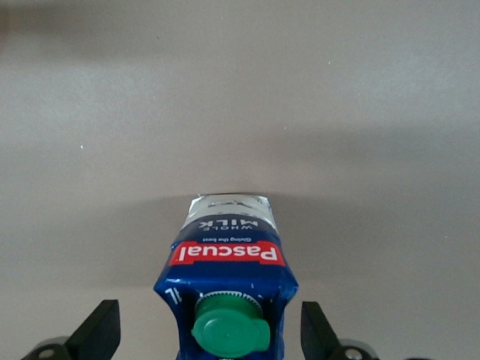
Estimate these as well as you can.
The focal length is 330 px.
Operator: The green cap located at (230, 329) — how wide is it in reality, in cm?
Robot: 3.2 centimeters
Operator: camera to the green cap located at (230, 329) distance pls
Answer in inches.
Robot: 5.5 inches
